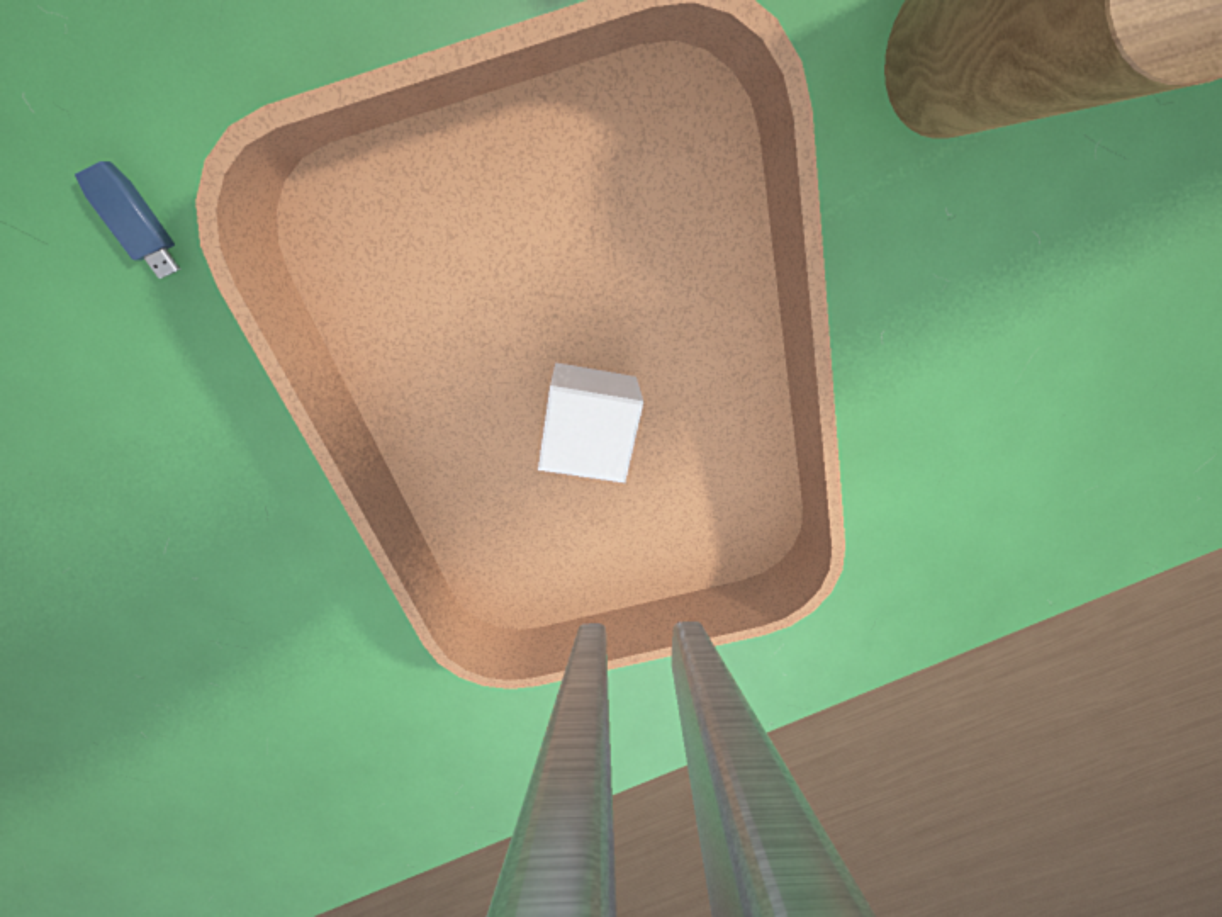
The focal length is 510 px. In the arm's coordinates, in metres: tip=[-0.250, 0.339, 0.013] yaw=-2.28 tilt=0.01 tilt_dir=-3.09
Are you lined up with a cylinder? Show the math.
Cylinder: pixel (1041, 58)
Going straight down, the gripper lands at: (617, 458)
Error right in the image: about 0.086 m
Error up in the image: about 0.120 m
Image right, in the arm's axes = (cos(yaw), sin(yaw)) = (cos(-2.28), sin(-2.28)) = (-0.651, -0.759)
Image up, in the arm's axes = (-sin(yaw), cos(yaw)) = (0.759, -0.651)
Move = error right * image right + error up * image up = 0.086 * (-0.651, -0.759) + 0.120 * (0.759, -0.651) = (0.035, -0.143) m
New position = tip + move = (-0.250, 0.339) + (0.035, -0.143) = (-0.215, 0.196) m
Distance to move = sqrt(0.035^2 + (-0.143)^2) = 0.147 m
Lined up (within 0.02 m)? 0.147 >= 0.02, so no
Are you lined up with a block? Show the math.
Block: pixel (591, 423)
Going straight down, the gripper lands at: (617, 458)
Error right in the image: about -0.010 m
Error up in the image: about 0.027 m
Image right, in the arm's axes = (cos(yaw), sin(yaw)) = (cos(-2.28), sin(-2.28)) = (-0.651, -0.759)
Image up, in the arm's axes = (-sin(yaw), cos(yaw)) = (0.759, -0.651)
Move = error right * image right + error up * image up = -0.010 * (-0.651, -0.759) + 0.027 * (0.759, -0.651) = (0.027, -0.010) m
New position = tip + move = (-0.250, 0.339) + (0.027, -0.010) = (-0.223, 0.329) m
Distance to move = sqrt(0.027^2 + (-0.010)^2) = 0.029 m
Lined up (within 0.02 m)? 0.029 >= 0.02, so no
